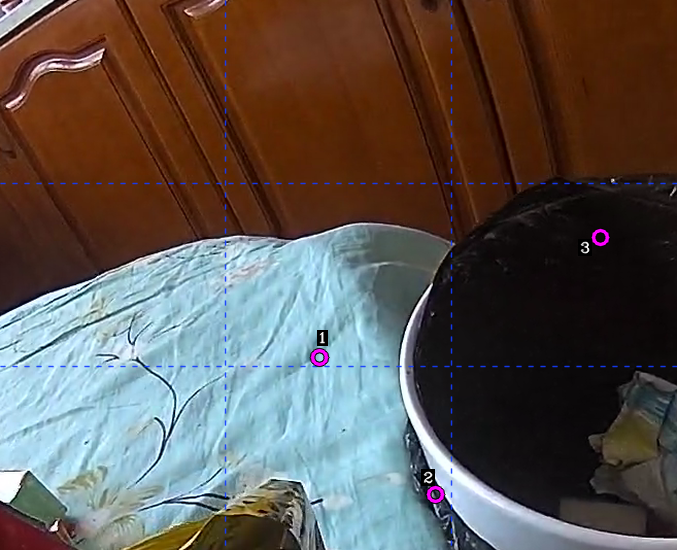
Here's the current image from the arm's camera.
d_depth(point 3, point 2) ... 7.4 cm
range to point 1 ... 31.2 cm
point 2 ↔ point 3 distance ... 15.1 cm
